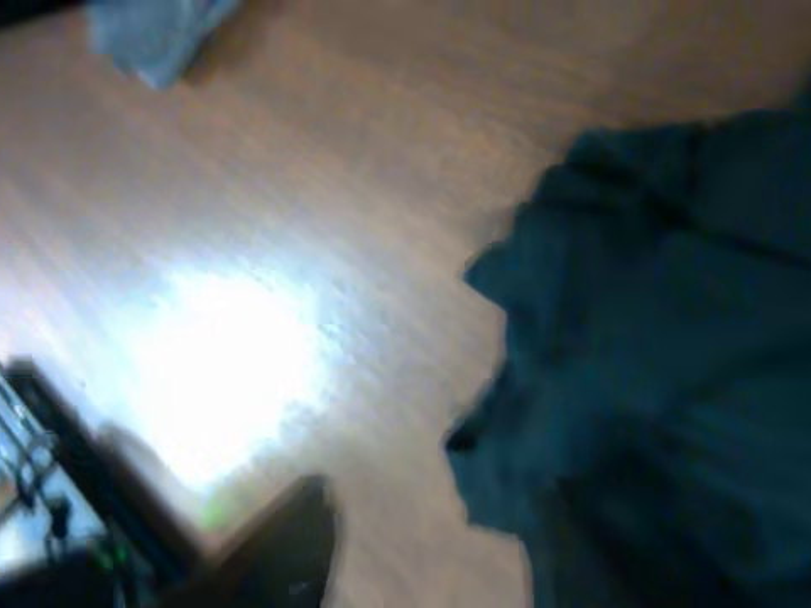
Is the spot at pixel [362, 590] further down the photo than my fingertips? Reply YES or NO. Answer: YES
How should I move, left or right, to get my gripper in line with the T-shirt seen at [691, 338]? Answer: right
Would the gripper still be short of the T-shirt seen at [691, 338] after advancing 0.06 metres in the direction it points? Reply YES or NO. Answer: YES
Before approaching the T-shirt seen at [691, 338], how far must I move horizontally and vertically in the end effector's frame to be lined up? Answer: right 0.091 metres / down 0.021 metres
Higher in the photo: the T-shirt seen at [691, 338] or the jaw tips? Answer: the T-shirt seen at [691, 338]
